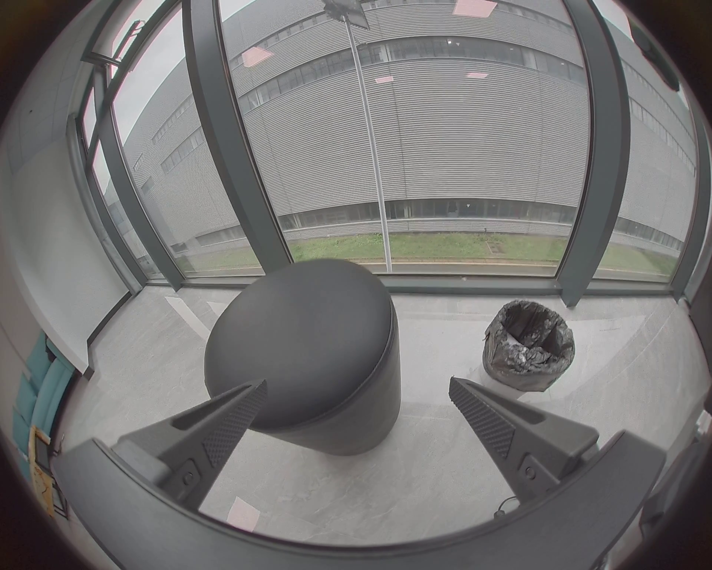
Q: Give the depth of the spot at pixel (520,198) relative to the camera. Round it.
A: about 55 cm
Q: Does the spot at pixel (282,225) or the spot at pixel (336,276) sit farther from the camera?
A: the spot at pixel (282,225)
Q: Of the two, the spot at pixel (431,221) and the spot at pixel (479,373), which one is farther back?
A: the spot at pixel (431,221)
